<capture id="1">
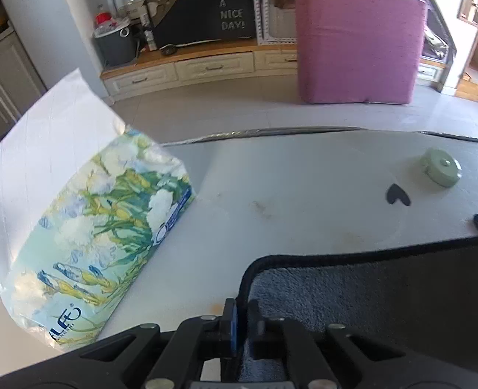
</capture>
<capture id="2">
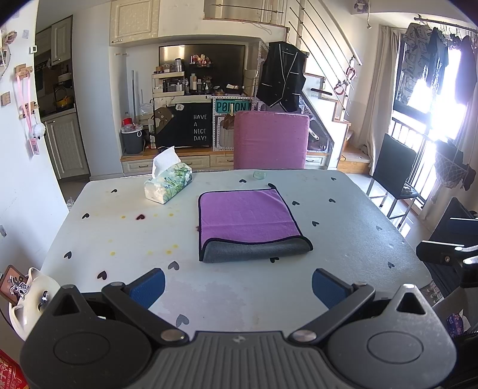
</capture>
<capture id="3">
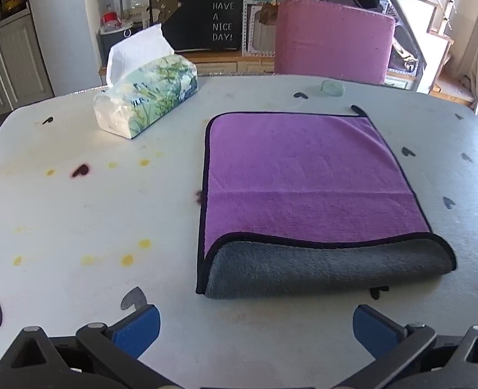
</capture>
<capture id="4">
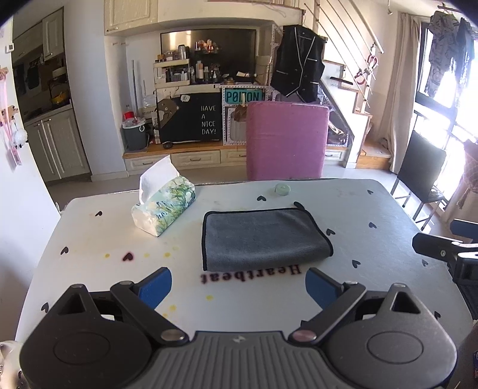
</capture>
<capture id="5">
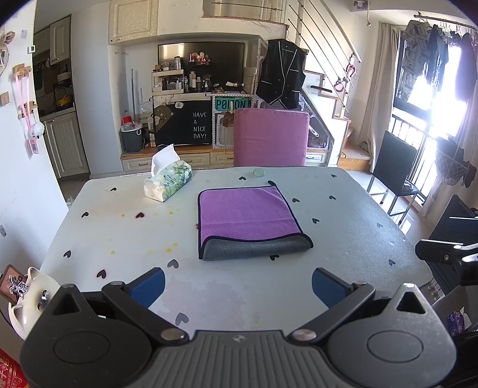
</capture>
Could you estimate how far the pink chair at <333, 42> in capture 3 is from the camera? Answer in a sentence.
The distance between the lens and the pink chair at <333, 42> in capture 3 is 157.6 centimeters.
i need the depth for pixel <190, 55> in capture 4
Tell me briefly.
Pixel <190, 55> in capture 4 is at a depth of 161.3 centimeters.
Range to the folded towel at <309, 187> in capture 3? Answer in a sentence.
The distance between the lens and the folded towel at <309, 187> in capture 3 is 37.0 centimeters.
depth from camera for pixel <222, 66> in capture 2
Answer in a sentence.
Along the camera's viewing axis, pixel <222, 66> in capture 2 is 207.5 centimeters out.
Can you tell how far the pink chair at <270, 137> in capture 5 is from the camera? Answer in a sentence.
The camera sees the pink chair at <270, 137> in capture 5 at a depth of 203.0 centimeters.
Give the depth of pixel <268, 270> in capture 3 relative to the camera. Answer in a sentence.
Pixel <268, 270> in capture 3 has a depth from the camera of 26.9 centimeters.
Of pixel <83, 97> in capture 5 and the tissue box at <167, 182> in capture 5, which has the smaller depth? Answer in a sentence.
When pixel <83, 97> in capture 5 and the tissue box at <167, 182> in capture 5 are compared by distance to the camera, the closer is the tissue box at <167, 182> in capture 5.
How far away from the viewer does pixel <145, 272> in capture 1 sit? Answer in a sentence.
The camera sees pixel <145, 272> in capture 1 at a depth of 21.4 centimeters.
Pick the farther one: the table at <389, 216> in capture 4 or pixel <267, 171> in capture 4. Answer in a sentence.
Comparing how far the table at <389, 216> in capture 4 and pixel <267, 171> in capture 4 are from the camera, the farther is pixel <267, 171> in capture 4.
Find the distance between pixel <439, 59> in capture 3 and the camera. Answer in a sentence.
The z-distance from the camera to pixel <439, 59> in capture 3 is 179.5 centimeters.
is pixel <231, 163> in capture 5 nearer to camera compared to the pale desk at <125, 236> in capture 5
No.
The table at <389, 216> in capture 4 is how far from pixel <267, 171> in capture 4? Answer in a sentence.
The vector from pixel <267, 171> in capture 4 to the table at <389, 216> in capture 4 has a length of 143.1 centimeters.
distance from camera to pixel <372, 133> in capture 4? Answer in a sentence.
The z-distance from the camera to pixel <372, 133> in capture 4 is 255.7 centimeters.
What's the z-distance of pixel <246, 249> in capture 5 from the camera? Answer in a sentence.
The camera is separated from pixel <246, 249> in capture 5 by 55.2 centimeters.
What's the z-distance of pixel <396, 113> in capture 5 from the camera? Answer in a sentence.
Along the camera's viewing axis, pixel <396, 113> in capture 5 is 217.6 centimeters out.
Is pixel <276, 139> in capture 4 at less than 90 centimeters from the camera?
No.
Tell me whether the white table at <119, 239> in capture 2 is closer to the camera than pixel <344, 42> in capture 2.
Yes.
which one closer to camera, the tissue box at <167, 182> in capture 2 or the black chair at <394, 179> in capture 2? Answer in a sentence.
Of the tissue box at <167, 182> in capture 2 and the black chair at <394, 179> in capture 2, the lower depth value goes to the tissue box.
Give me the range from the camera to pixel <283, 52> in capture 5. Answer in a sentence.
The distance between the lens and pixel <283, 52> in capture 5 is 164.7 centimeters.
